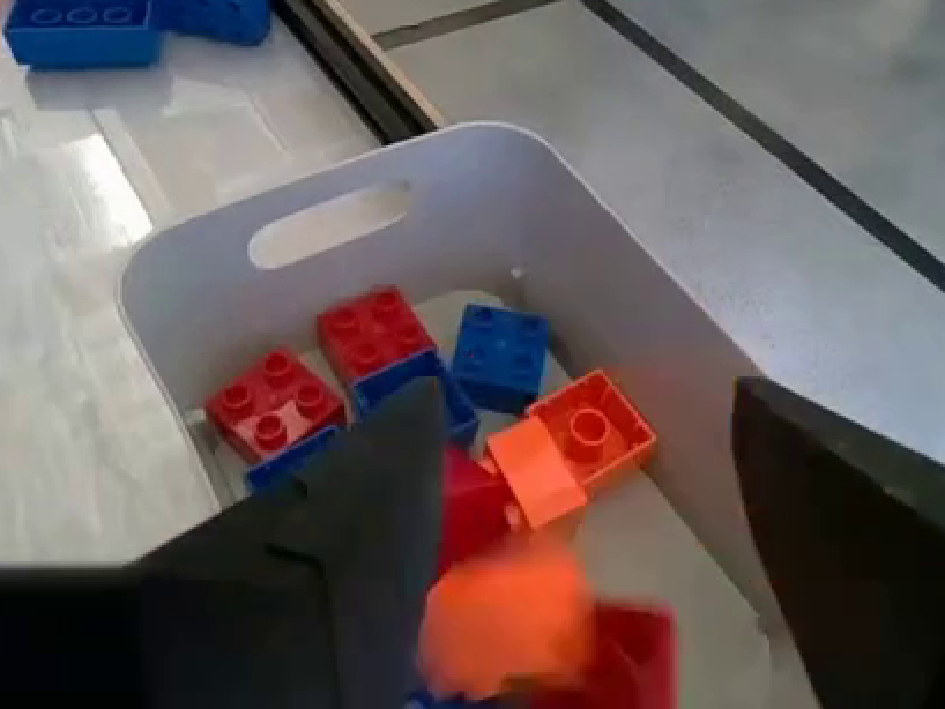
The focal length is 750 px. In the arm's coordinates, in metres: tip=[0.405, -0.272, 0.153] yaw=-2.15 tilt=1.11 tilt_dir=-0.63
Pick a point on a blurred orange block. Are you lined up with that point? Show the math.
Blurred orange block: at (509, 615)
Spot straight below the gripper: (515, 626)
Error right in the image ≈ -0.001 m
Error up in the image ≈ 0.002 m
Image right, in the arm's axes = (cos(yaw), sin(yaw)) = (cos(-2.15), sin(-2.15)) = (-0.547, -0.837)
Image up, in the arm's axes = (-sin(yaw), cos(yaw)) = (0.837, -0.547)
Move = error right × image right + error up × image up = -0.001 × (-0.547, -0.837) + 0.002 × (0.837, -0.547) = (0.002, 0.000) m
New position = tip + move = (0.405, -0.272) + (0.002, 0.000) = (0.407, -0.272) m
Distance to move = √(0.002² + 0.000²) = 0.002 m
Lined up (within 0.02 m)? 0.002 < 0.02, so yes
